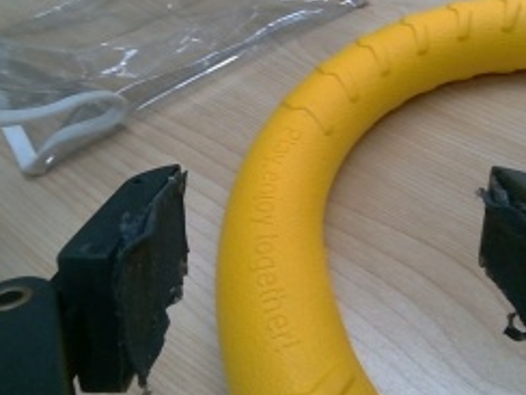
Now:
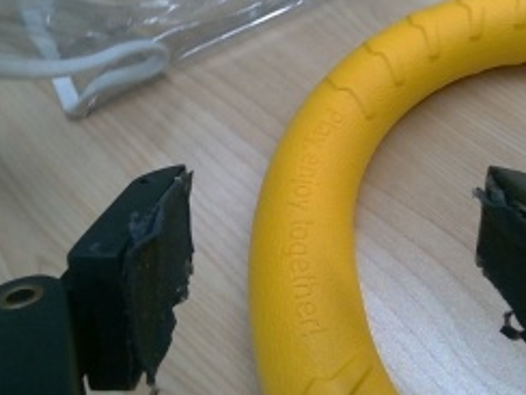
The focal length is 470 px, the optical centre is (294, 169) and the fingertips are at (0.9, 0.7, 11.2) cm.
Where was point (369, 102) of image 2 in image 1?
[326, 118]
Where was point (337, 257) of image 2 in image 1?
[306, 269]
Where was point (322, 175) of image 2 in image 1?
[284, 190]
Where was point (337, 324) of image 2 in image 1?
[312, 335]
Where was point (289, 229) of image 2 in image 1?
[254, 245]
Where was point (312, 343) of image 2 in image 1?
[286, 357]
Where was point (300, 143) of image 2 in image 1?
[260, 162]
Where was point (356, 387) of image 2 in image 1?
out of view
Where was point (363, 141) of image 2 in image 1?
[323, 156]
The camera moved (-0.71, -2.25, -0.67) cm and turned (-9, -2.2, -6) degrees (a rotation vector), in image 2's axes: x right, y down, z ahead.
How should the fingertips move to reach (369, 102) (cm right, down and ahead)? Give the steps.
Same point in image 1: (326, 118)
Lens distortion: small
With the camera's turn undone = (326, 118) rotated by (9, 2.2, 6) degrees = (355, 46)
Disparity in y = 46 - 102 = -56 px
Pixels from centre = 46 - 169 = -123 px
Depth = (focal length * move down - pixels from centre * move ahead) / disparity = (470 * (-2.25) - (-123) * (-0.67)) / (-56) = (-1057.5 - 82.41) / (-56) = -1139.91 / (-56) = 20.4 cm
Right of the camera = (x - centre x) * depth / focal length = (369 - 294) * 20.4 / 470 = 3.3 cm
Down from the camera = (y - centre y) * depth / focal length = (102 - 169) * 20.4 / 470 = -2.9 cm
Offset = (right, down, depth) - fingertips = (3.3, -2.9, 20.4) - (0.9, 0.7, 11.2) = (2.4, -3.6, 9.2) cm
Would closing now pinch that exact spot? no
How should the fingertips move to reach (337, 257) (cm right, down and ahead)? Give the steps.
Same point in image 1: (306, 269)
Lens distortion: small
With the camera's turn undone = (306, 269) rotated by (9, 2.2, 6) degrees = (317, 196)
Disparity in y = 196 - 257 = -61 px
Pixels from centre = 196 - 169 = 27 px
Depth = (focal length * move down - pixels from centre * move ahead) / disparity = (470 * (-2.25) - 27 * (-0.67)) / (-61) = (-1057.5 - (-18.09)) / (-61) = -1039.41 / (-61) = 17.0 cm
Right of the camera = (x - centre x) * depth / focal length = (337 - 294) * 17.0 / 470 = 1.6 cm
Down from the camera = (y - centre y) * depth / focal length = (257 - 169) * 17.0 / 470 = 3.2 cm
Offset = (right, down, depth) - fingertips = (1.6, 3.2, 17.0) - (0.9, 0.7, 11.2) = (0.7, 2.5, 5.8) cm
Would closing now pinch that exact spot? no
